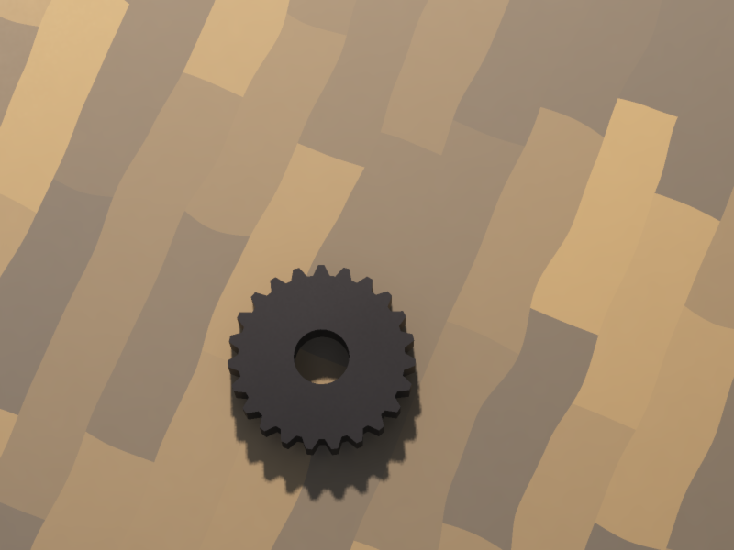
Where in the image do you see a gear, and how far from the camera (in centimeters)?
(302, 323), 55.3 centimeters

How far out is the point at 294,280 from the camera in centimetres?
55.5

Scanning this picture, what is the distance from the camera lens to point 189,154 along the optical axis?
1.876ft

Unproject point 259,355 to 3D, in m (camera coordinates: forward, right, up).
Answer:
(0.551, -0.026, -0.019)

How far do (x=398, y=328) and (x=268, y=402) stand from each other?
3.6 centimetres

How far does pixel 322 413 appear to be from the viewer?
548 millimetres

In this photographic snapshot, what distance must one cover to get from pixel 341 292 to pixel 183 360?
4.2 cm

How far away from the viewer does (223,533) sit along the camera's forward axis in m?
0.551

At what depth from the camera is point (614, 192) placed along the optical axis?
56.9 centimetres

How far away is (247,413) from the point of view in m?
0.549

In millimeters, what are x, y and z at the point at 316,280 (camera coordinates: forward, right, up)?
(555, -12, -1)

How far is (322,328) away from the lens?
0.552 meters

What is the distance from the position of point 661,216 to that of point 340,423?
0.095m

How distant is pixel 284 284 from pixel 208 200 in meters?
0.032

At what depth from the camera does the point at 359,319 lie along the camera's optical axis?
553 mm
